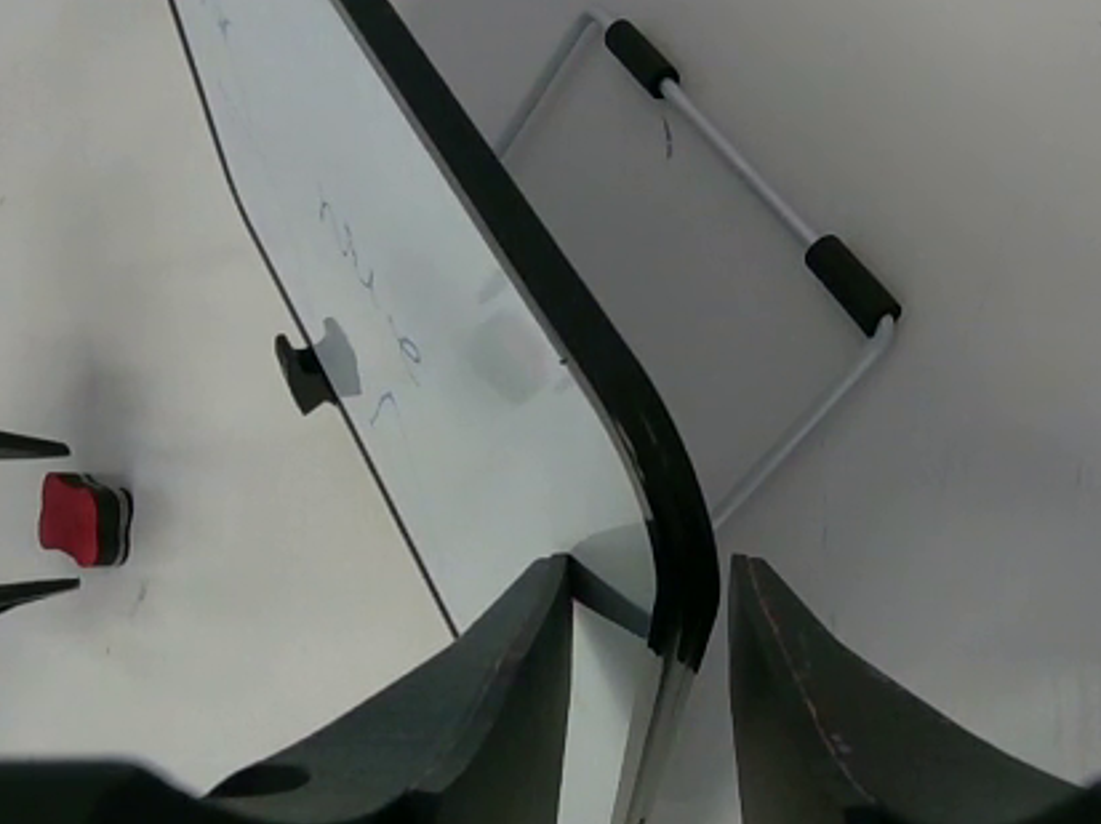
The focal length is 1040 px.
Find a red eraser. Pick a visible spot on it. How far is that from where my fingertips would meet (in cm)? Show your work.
Where the fingertips would meet: at (646, 587), depth ≈ 14.9 cm
Red eraser: at (86, 516), depth ≈ 49.4 cm
Forward = object depth − fingertip depth = 49.4 − 14.9 = 34.5 cm
Right of the fingertips ≈ -27.1 cm
Down from the fingertips ≈ 0.7 cm
Total distance = √(forward² + right² + down²) = √(34.5² + (-27.1)² + 0.7²) = 43.9 cm
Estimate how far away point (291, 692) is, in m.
0.406
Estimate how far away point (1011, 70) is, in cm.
23.3
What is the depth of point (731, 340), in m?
0.277
